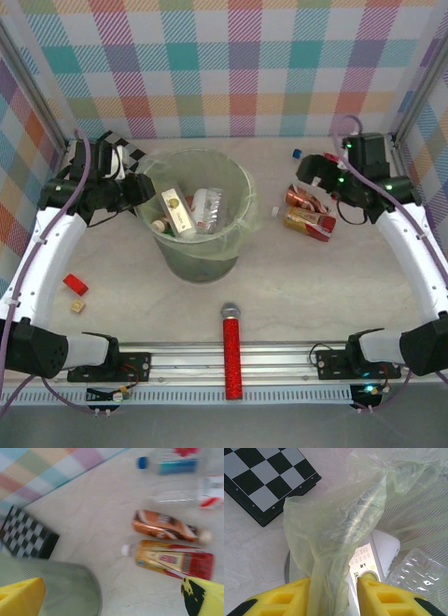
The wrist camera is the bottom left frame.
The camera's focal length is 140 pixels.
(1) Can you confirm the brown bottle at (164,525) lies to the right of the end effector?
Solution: yes
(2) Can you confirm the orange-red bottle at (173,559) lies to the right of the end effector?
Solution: yes
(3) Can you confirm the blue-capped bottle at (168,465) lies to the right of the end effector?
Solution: yes
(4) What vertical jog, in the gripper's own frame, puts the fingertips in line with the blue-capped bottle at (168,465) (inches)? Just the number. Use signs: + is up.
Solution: +2.9
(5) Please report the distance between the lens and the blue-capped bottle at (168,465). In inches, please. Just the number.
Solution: 12.9
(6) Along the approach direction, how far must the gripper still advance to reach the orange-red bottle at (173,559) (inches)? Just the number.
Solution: 5.7
